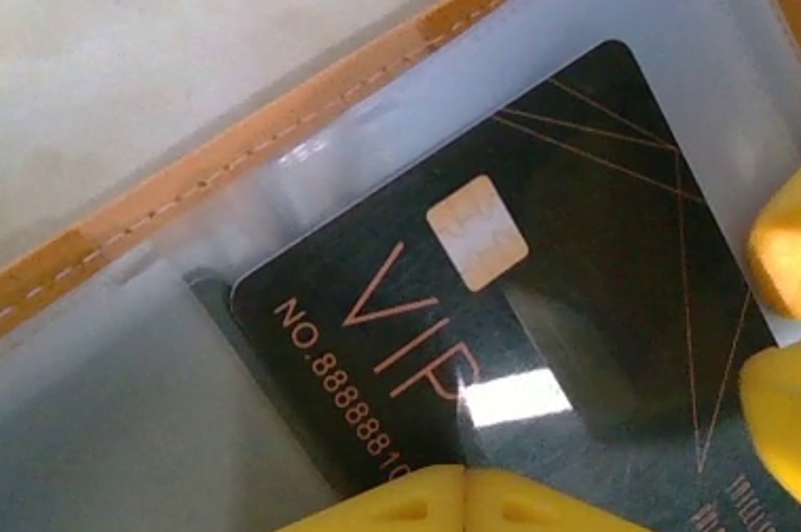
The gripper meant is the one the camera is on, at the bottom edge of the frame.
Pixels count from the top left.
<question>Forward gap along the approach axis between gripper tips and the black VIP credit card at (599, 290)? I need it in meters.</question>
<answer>0.016 m</answer>
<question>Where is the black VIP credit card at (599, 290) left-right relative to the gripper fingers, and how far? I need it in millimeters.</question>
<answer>16 mm right</answer>
